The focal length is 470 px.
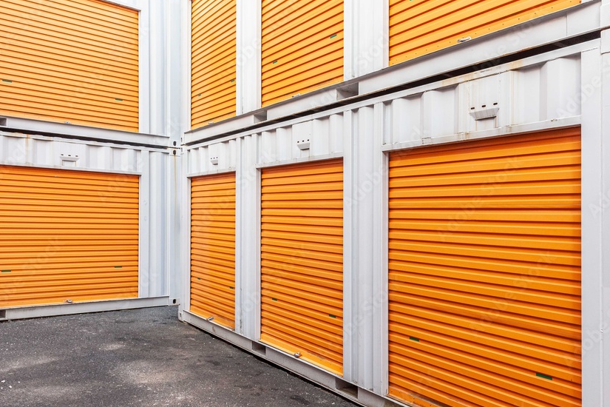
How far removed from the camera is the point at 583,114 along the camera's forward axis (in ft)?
10.6

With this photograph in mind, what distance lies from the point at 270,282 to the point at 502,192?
3659 mm

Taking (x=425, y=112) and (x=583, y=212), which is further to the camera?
(x=425, y=112)

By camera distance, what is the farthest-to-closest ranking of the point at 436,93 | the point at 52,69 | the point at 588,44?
the point at 52,69, the point at 436,93, the point at 588,44

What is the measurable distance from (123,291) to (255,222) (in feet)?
16.0

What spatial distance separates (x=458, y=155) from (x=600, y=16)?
142 centimetres

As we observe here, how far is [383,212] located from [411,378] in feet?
5.24

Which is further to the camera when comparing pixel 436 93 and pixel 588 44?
pixel 436 93

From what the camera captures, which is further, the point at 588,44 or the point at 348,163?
the point at 348,163

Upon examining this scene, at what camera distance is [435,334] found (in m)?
4.28

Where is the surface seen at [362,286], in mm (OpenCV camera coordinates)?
(607, 867, 4992)

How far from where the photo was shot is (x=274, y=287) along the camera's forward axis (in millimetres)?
6448

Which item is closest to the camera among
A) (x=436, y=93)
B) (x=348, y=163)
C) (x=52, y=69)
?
(x=436, y=93)

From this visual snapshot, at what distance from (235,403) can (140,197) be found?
6367 mm

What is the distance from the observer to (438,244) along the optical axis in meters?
4.28

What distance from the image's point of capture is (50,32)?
929 cm

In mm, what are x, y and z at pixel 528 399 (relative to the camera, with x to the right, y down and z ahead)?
(1655, 1454, 3545)

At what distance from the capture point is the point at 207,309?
8.20m

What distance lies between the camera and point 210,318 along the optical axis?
8.00m

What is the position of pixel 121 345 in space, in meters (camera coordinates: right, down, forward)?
(-2.83, 2.18, 7.32)

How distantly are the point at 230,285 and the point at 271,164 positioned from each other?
222cm

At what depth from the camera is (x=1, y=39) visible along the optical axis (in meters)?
8.75

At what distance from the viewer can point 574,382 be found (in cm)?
329
